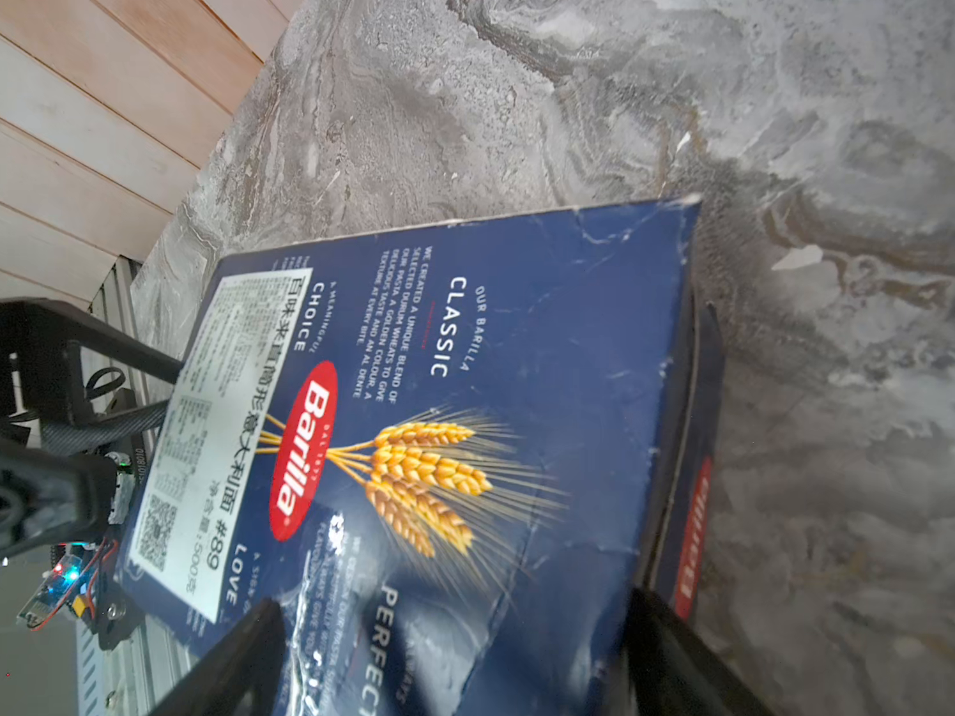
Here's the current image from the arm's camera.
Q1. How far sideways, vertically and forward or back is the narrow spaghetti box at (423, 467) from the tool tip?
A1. 0.5 cm left, then 1.9 cm up, then 2.6 cm forward

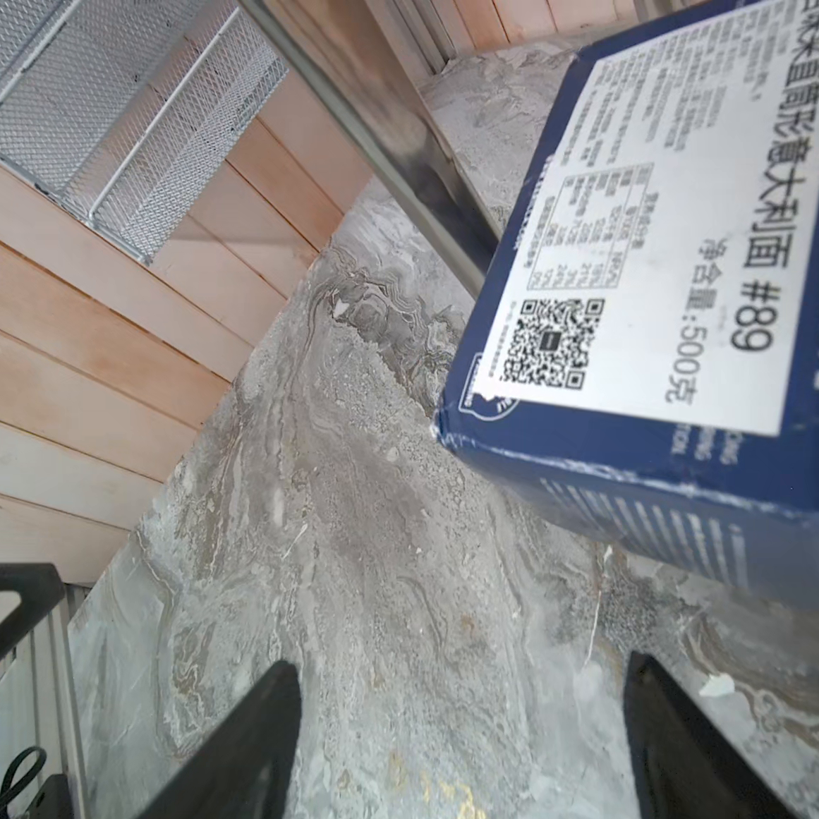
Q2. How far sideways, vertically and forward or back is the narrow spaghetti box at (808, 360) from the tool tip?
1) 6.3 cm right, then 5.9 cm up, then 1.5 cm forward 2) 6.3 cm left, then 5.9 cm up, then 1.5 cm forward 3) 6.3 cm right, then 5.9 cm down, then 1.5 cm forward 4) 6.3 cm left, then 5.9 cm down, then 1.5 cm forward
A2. 1)

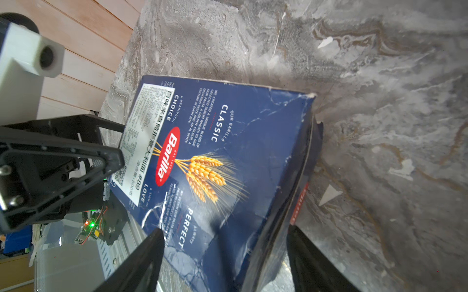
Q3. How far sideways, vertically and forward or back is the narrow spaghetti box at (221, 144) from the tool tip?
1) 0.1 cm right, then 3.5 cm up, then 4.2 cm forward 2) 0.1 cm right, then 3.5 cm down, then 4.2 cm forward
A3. 1)

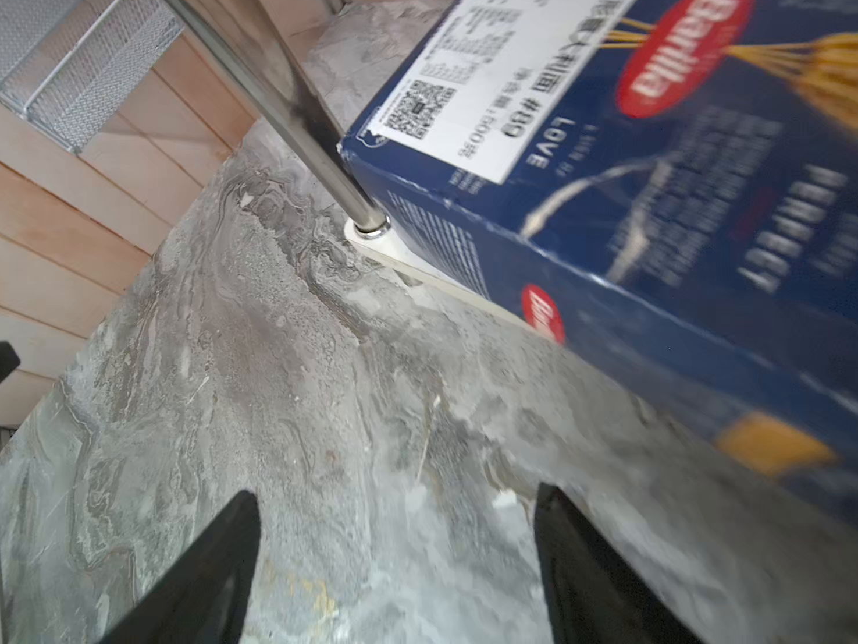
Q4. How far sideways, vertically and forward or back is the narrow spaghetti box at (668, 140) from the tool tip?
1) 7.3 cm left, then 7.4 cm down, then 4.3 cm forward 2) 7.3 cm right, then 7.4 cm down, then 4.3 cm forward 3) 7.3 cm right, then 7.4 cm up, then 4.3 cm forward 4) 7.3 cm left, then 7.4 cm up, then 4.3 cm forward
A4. 3)

